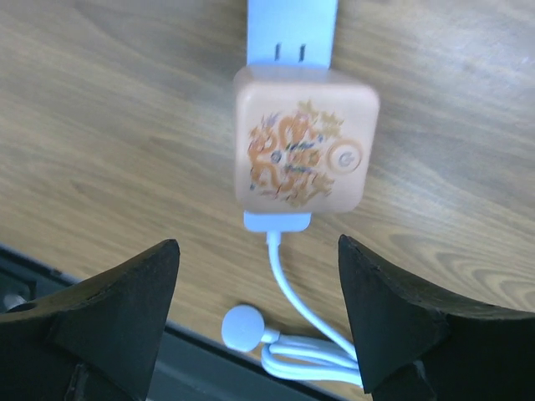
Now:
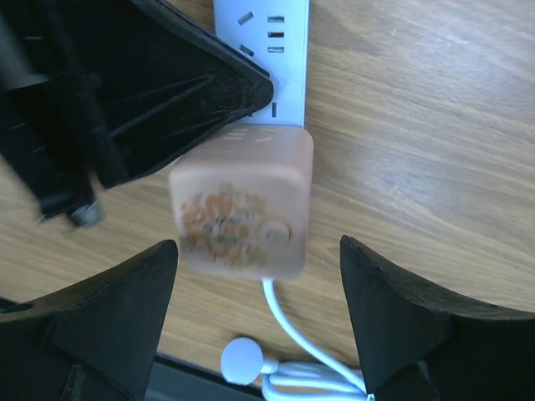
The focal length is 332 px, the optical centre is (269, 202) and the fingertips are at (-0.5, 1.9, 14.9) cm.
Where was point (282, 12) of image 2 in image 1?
out of view
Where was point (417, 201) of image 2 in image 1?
[423, 161]
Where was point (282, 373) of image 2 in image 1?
[282, 342]
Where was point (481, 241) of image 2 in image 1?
[491, 209]
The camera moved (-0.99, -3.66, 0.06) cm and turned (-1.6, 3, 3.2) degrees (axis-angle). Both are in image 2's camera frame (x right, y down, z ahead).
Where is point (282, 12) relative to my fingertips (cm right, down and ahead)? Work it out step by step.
Same point in image 1: out of view, so can't triangulate
Estimated depth ≈ 14.8 cm
Right of the camera = (x − centre x) × depth / focal length = (282 − 269) × 14.8 / 332 = 0.6 cm
Down from the camera = (y − centre y) × depth / focal length = (12 − 202) × 14.8 / 332 = -8.5 cm
Offset = (right, down, depth) − fingertips = (0.6, -8.5, 14.8) − (-0.5, 1.9, 14.9) = (1.1, -10.4, -0.1) cm
Between the fingers? no
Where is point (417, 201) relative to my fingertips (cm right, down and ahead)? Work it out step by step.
Same point in image 1: (423, 161)
Lens distortion: small
Corrected for the turn = (423, 161) rotated by (1.6, -3, -3.2) degrees = (400, 145)
Disparity in y = 145 − 201 = -56 px
Pixels from centre = 145 − 202 = -57 px
Depth = (focal length × move down − pixels from centre × move ahead) / disparity = (332 × (-3.66) − (-57) × 0.06) / (-56) = (-1215.12 − (-3.42)) / (-56) = -1211.7 / (-56) = 21.6 cm
Right of the camera = (x − centre x) × depth / focal length = (417 − 269) × 21.6 / 332 = 9.6 cm
Down from the camera = (y − centre y) × depth / focal length = (201 − 202) × 21.6 / 332 = -0.1 cm
Offset = (right, down, depth) − fingertips = (9.6, -0.1, 21.6) − (-0.5, 1.9, 14.9) = (10.1, -2.0, 6.7) cm
Between the fingers? no
